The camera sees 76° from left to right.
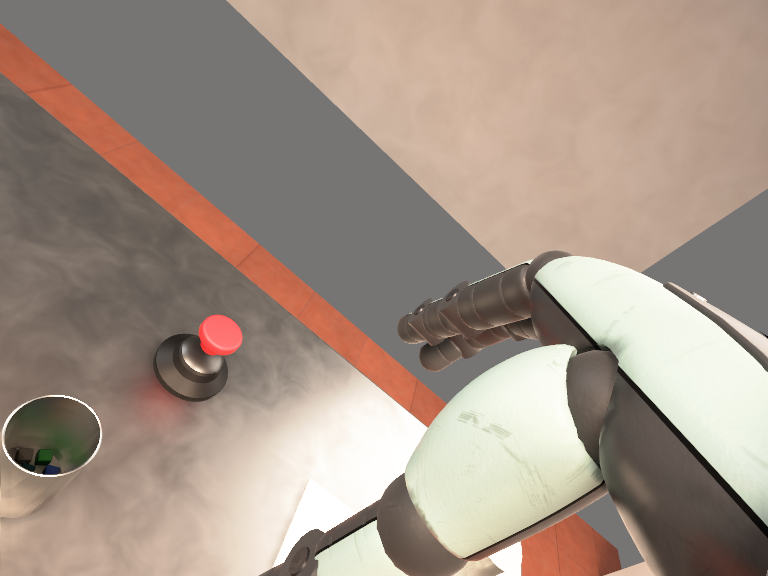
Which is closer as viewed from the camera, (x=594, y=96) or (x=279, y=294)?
(x=279, y=294)

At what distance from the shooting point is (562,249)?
4.294 metres

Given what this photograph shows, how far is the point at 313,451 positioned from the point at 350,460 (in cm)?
6.6

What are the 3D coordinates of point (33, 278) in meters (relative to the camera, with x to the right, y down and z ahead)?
(-0.405, -0.011, 0.570)

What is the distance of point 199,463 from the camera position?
569 mm

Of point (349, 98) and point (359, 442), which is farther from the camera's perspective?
point (349, 98)

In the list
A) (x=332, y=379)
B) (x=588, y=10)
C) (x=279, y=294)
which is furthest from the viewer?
(x=588, y=10)

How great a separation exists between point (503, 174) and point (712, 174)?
155.2 cm

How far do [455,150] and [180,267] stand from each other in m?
3.630

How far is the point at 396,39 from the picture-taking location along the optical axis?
3755 mm

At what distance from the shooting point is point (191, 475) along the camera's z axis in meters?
0.554

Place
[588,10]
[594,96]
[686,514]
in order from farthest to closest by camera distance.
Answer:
[594,96] → [588,10] → [686,514]

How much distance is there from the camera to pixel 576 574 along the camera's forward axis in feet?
7.864

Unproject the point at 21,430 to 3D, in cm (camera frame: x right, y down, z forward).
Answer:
(-31.9, 12.5, 43.3)

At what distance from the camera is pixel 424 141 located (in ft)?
13.407

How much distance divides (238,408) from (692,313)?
641 mm

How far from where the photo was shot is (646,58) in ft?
11.428

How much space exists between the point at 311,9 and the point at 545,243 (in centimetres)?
268.0

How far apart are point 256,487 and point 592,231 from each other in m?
4.111

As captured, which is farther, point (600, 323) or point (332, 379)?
point (332, 379)

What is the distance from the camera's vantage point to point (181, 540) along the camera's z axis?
1.663 feet

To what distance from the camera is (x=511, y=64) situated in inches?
144.76

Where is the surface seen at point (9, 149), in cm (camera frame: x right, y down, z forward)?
(-49.7, -18.4, 65.4)
